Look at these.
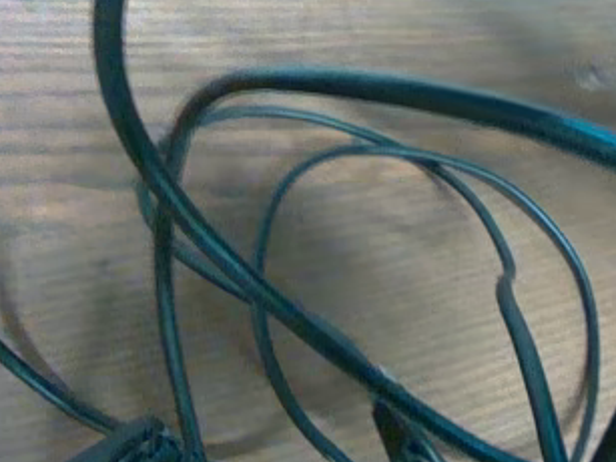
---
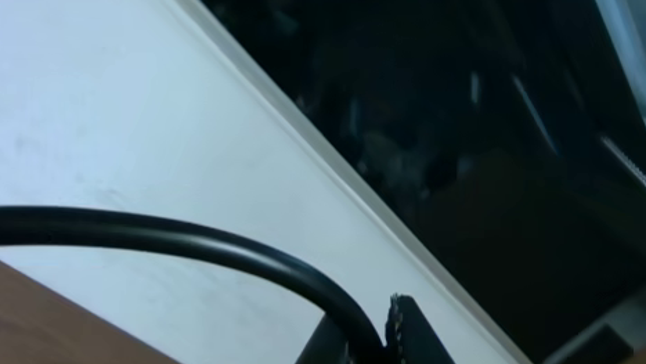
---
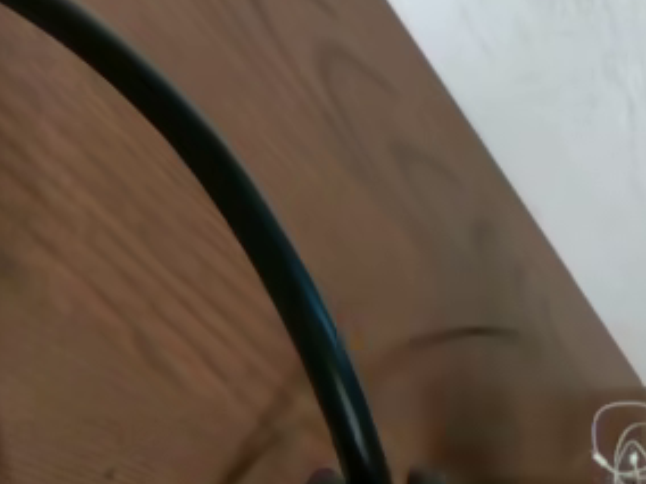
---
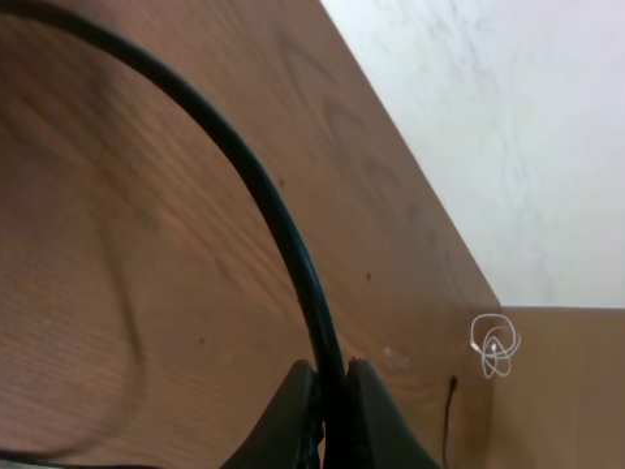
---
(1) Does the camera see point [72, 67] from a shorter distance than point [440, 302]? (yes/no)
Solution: yes
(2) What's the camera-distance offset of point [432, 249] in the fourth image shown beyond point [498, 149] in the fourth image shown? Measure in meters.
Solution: 0.102
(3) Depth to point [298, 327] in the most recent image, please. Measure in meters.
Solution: 0.429
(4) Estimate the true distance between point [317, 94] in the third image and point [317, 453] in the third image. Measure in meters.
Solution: 0.231
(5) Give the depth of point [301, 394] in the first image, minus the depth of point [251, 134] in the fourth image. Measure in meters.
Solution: -0.145
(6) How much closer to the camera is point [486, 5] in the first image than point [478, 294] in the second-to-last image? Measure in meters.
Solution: 0.284
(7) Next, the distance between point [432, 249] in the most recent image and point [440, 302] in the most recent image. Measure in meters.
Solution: 0.097
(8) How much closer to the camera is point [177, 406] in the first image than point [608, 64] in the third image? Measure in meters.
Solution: 0.346
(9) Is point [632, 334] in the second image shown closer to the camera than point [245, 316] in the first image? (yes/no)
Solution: no
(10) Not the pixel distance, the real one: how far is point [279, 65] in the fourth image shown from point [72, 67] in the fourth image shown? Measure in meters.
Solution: 0.209
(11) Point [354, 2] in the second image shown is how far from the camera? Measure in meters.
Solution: 0.633
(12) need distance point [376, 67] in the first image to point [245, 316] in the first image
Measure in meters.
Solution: 0.147
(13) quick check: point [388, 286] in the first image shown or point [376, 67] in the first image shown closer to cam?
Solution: point [388, 286] in the first image shown
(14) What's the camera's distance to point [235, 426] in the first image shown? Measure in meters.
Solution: 0.241
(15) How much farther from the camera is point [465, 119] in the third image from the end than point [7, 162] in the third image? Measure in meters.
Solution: 0.431
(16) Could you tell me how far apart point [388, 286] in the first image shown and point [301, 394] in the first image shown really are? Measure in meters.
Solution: 0.058
